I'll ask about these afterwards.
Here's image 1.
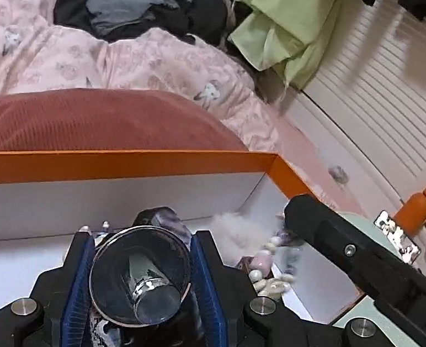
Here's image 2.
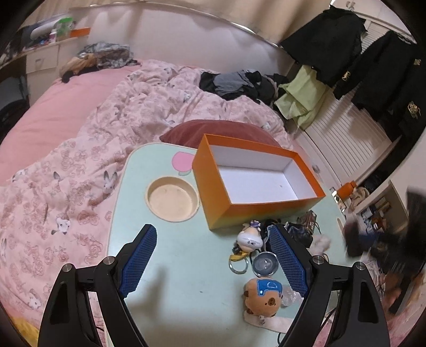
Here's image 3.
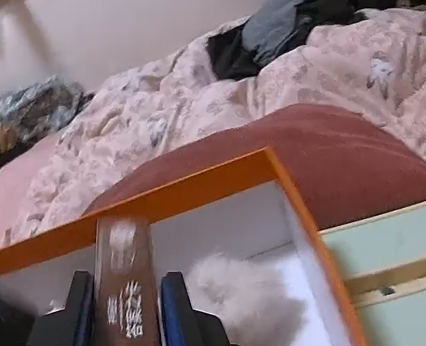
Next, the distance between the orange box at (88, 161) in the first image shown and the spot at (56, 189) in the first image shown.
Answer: 2.4cm
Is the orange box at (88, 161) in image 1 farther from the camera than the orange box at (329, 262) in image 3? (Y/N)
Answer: Y
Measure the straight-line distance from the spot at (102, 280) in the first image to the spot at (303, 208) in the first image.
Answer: 9.4cm
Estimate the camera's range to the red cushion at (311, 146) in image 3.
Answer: 28.7cm
